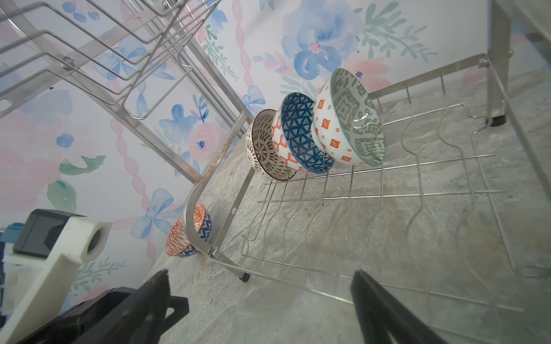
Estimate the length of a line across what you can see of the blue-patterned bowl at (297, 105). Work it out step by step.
Real size ≈ 11.2 cm
Opposite edges: (290, 93), (317, 173)
Apparent size = √((317 - 290)² + (173 - 93)²) = 84 px
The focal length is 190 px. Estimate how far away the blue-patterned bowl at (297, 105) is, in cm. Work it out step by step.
Distance = focal length × real size / apparent size = 190 × 11.2 / 84 = 25.3 cm
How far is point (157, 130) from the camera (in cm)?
57.7
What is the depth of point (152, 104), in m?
0.566
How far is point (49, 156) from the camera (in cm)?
42.6
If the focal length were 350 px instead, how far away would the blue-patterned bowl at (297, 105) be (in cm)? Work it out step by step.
Distance = focal length × real size / apparent size = 350 × 11.2 / 84 = 46.7 cm
